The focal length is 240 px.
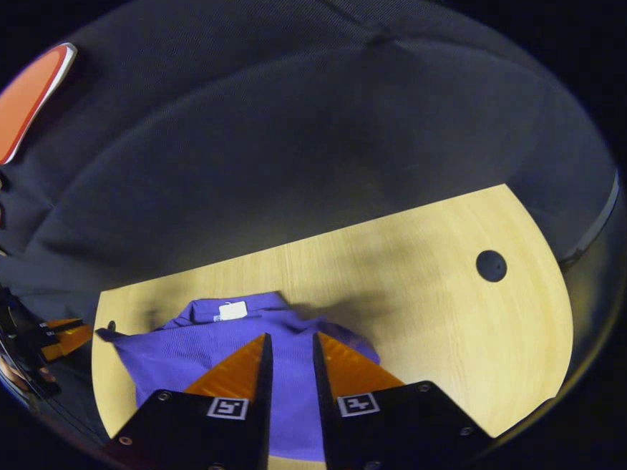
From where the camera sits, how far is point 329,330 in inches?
11.08

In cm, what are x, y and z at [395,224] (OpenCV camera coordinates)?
(13.8, -2.1, 37.2)

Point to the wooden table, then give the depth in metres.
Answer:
(432,302), 0.278 metres

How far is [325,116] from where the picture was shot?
164mm

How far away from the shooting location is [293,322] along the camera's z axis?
305 mm

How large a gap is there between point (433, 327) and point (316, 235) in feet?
0.818

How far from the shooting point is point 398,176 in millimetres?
268

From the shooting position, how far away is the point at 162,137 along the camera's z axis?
0.137m

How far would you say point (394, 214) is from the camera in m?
0.382

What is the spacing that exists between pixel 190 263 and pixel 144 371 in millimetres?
261

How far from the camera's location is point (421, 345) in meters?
0.245

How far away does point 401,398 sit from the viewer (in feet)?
0.206

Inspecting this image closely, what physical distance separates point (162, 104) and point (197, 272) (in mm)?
397

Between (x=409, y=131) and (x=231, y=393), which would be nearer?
(x=231, y=393)

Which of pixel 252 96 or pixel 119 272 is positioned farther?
pixel 119 272

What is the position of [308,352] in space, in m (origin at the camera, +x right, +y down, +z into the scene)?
(-0.002, 0.177, 0.273)

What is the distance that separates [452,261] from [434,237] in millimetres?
54

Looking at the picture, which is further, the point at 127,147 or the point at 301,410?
the point at 301,410
